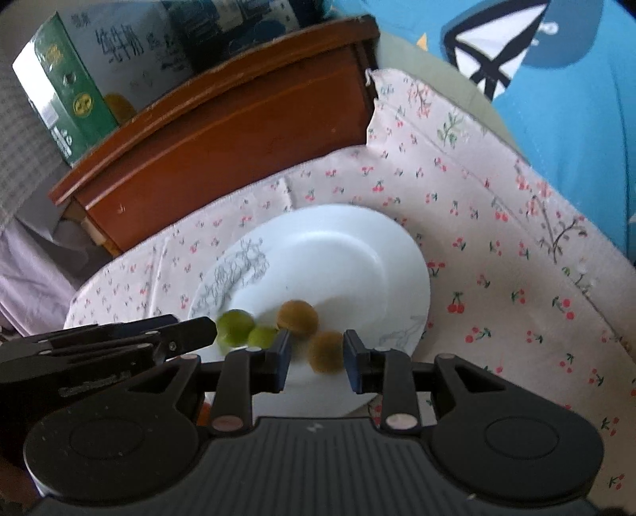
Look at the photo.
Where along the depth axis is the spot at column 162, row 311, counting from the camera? I'd say 29.8 cm.
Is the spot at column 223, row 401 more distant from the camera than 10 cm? Nope
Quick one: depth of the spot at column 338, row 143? I'd say 36.3 cm.
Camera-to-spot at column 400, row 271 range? The depth is 21.5 cm.
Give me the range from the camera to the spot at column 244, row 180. Around 38.1 cm.
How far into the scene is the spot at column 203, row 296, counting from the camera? Close to 27.0 cm.
